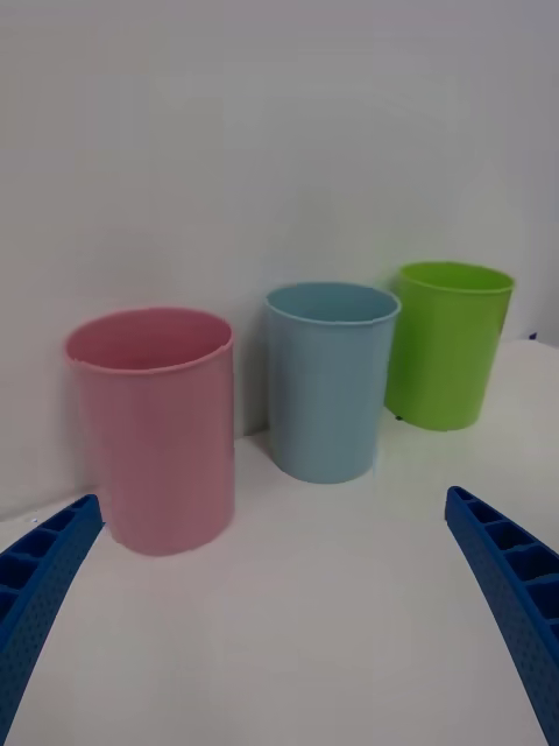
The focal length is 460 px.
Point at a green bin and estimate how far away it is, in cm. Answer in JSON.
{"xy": [447, 335], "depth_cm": 63.8}
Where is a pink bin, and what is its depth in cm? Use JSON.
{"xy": [157, 408], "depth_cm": 40.6}
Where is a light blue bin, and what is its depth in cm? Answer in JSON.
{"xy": [328, 361], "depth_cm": 51.2}
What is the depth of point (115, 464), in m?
0.440
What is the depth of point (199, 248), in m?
0.541
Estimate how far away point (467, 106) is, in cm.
66.3
